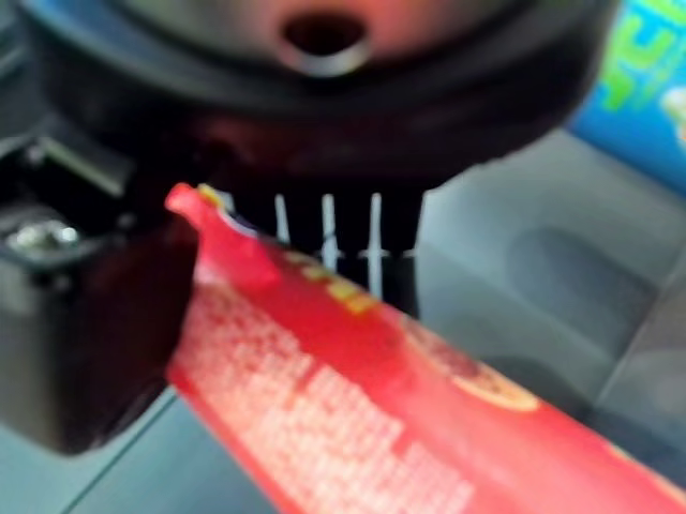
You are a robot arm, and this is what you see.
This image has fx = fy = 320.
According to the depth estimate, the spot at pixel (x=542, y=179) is 0.255 m from the camera.
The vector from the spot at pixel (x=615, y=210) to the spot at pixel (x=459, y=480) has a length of 0.261 m.
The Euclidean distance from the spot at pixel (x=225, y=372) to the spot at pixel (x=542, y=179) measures 0.273 m.
